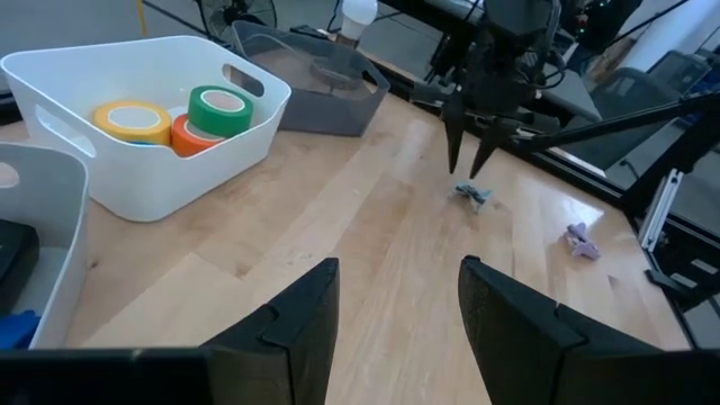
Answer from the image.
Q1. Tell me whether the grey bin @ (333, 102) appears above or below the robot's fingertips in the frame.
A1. The grey bin @ (333, 102) appears above the robot's fingertips in the frame.

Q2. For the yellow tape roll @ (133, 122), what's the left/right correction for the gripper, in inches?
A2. Roughly 8.6in left for the yellow tape roll @ (133, 122).

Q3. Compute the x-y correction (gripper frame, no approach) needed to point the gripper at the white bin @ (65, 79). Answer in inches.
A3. To line the gripper up with the white bin @ (65, 79) in its own frame, it should move 10.0in left and 2.1in up.

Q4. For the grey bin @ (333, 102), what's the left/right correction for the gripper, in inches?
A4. Roughly 1.9in left for the grey bin @ (333, 102).

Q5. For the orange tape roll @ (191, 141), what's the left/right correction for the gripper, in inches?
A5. Roughly 6.6in left for the orange tape roll @ (191, 141).

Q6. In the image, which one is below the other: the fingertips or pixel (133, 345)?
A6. In the image, pixel (133, 345) is below the fingertips.

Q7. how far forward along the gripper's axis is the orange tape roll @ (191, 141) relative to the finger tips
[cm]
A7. It's 23.5cm.

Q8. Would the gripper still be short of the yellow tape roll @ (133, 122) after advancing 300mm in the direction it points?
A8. no

